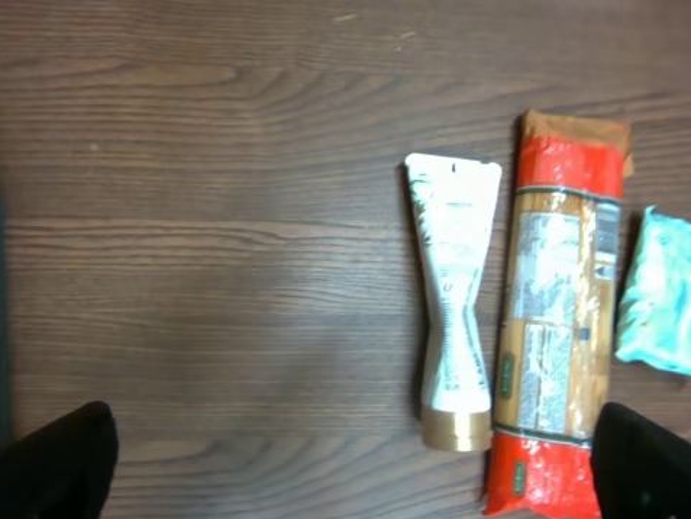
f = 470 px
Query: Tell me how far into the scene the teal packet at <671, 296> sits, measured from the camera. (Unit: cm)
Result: 36.3 centimetres.
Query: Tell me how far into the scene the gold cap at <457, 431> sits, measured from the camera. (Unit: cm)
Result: 31.0 centimetres.
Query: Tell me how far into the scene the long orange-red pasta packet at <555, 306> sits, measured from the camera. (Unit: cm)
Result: 34.3 centimetres.
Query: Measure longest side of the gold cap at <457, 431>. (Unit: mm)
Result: 43 millimetres.
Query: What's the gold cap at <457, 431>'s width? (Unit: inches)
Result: 0.9 inches.
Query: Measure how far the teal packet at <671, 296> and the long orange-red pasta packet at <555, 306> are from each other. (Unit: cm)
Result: 10.2 centimetres.
